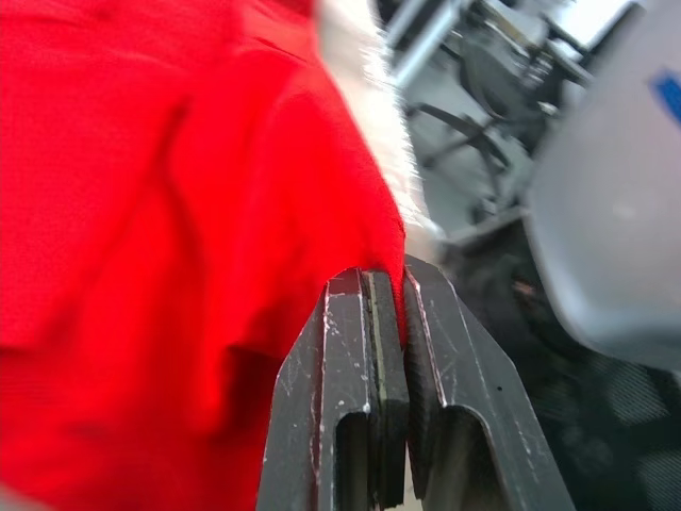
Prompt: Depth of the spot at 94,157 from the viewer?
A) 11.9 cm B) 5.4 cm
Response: A)

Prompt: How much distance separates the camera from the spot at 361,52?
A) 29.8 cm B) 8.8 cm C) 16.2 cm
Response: A)

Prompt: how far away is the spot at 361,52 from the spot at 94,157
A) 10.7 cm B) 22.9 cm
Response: B)

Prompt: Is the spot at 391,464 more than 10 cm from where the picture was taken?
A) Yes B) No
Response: B)

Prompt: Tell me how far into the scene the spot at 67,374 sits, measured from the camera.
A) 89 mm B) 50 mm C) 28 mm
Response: A)

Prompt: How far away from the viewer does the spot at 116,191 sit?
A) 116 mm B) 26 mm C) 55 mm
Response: A)

